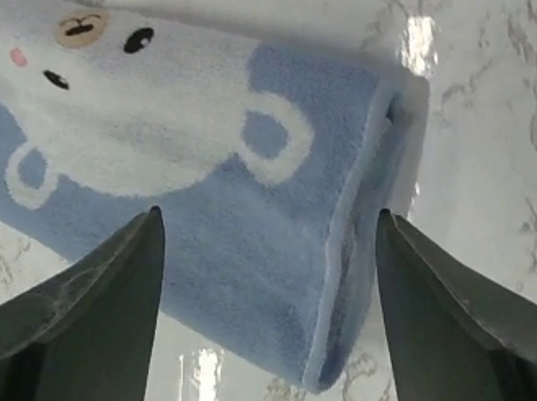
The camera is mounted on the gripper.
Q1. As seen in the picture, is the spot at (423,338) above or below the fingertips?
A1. below

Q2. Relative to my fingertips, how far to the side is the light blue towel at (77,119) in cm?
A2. 8.8 centimeters left

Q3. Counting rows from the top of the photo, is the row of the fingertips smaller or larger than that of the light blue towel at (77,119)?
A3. larger

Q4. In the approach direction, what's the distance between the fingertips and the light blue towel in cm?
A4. 11.5 centimeters

